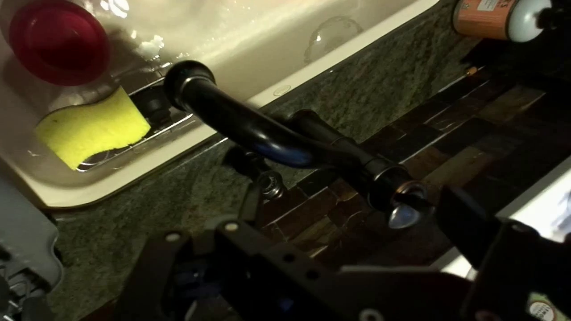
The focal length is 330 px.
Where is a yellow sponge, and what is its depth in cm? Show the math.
Position in the image: (82, 130)
Edge pixels: (82, 105), (102, 151)
Apparent size = sqrt((102 - 82)^2 + (151 - 105)^2) = 50 px
True size: about 6.4 cm
Distance from the camera = focal length * true size / apparent size = 330 * 6.4 / 50 = 42.2 cm
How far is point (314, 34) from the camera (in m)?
0.669
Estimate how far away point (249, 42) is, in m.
0.626
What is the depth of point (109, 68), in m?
0.551
